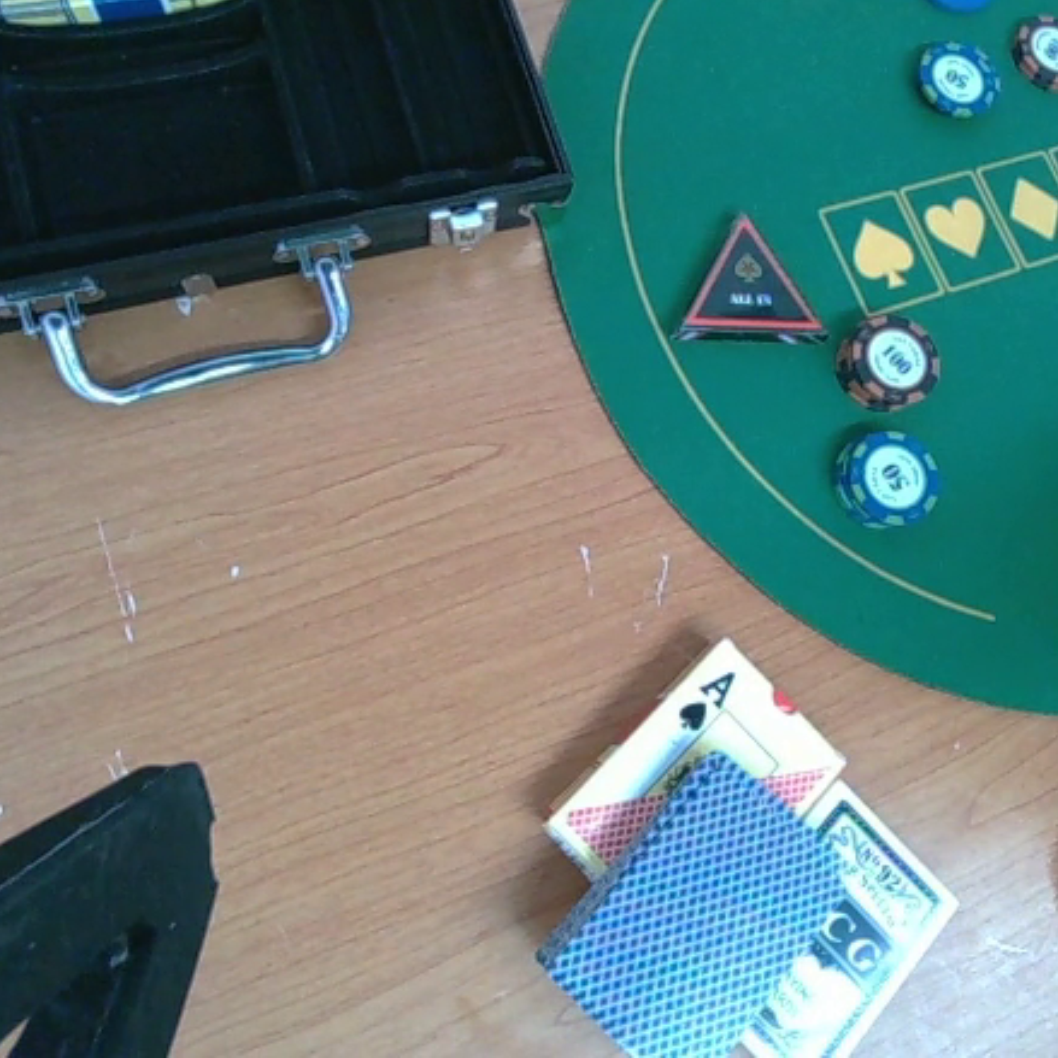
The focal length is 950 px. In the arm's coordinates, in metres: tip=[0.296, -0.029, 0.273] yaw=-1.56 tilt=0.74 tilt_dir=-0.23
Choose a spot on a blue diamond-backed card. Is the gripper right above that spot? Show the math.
Blue diamond-backed card: pixel (678, 948)
Where the gripper would land: (492, 777)
Offset right in the image ~ 0.059 m
Offset up in the image ~ -0.053 m
Image right, in the arm's axes = (cos(yaw), sin(yaw)) = (cos(-1.56), sin(-1.56)) = (0.011, -1.000)
Image up, in the arm's axes = (-sin(yaw), cos(yaw)) = (1.000, 0.011)
Move = offset right * image right + offset up * image up = 0.059 * (0.011, -1.000) + (-0.053) * (1.000, 0.011) = (-0.052, -0.060) m
New position = tip + move = (0.296, -0.029) + (-0.052, -0.060) = (0.244, -0.089) m
Distance to move = sqrt((-0.052)**2 + (-0.060)**2) = 0.079 m
Lined up (within 0.02 m)? 0.079 >= 0.02, so no
